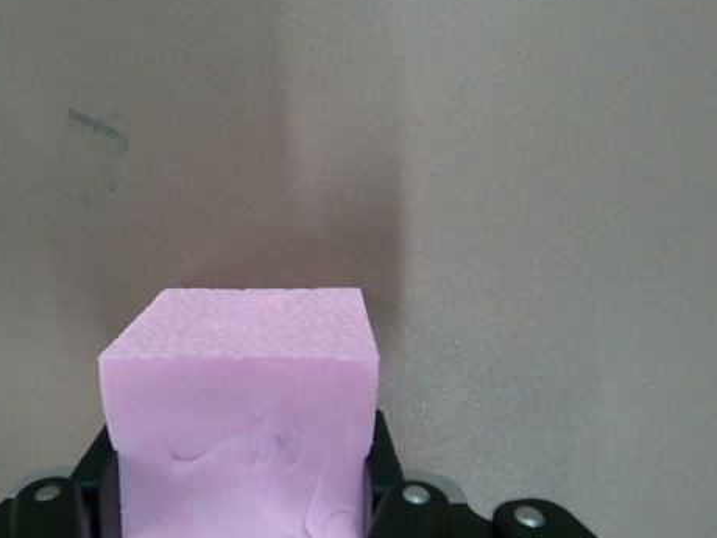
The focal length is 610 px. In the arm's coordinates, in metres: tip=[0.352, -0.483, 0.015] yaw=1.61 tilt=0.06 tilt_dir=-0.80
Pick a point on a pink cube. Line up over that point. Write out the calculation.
Pink cube: at (243, 453)
Where the gripper would land: (247, 461)
Gap right in the image ≈ 0.004 m
Gap up in the image ≈ 0.020 m
Image right, in the arm's axes = (cos(yaw), sin(yaw)) = (cos(1.61), sin(1.61)) = (-0.039, 0.999)
Image up, in the arm's axes = (-sin(yaw), cos(yaw)) = (-0.999, -0.039)
Move = gap right × image right + gap up × image up = 0.004 × (-0.039, 0.999) + 0.020 × (-0.999, -0.039) = (-0.020, 0.003) m
New position = tip + move = (0.352, -0.483) + (-0.020, 0.003) = (0.332, -0.480) m
Length of the move = √((-0.020)² + 0.003²) = 0.02022 m
Lined up before the move (within 0.02 m)? 0.02022 ≥ 0.02, so no
